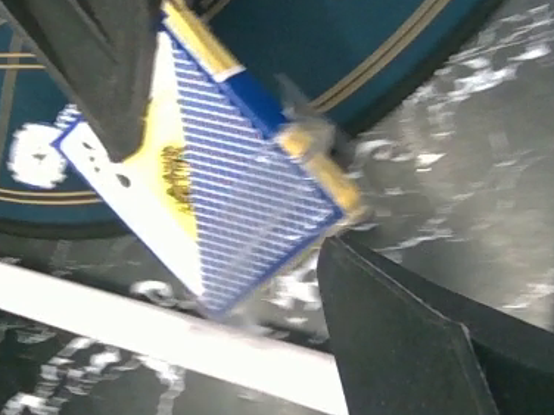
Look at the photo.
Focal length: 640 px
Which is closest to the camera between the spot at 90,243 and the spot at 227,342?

The spot at 227,342.

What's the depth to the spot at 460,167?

309 mm.

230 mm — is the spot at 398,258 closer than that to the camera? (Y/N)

N.

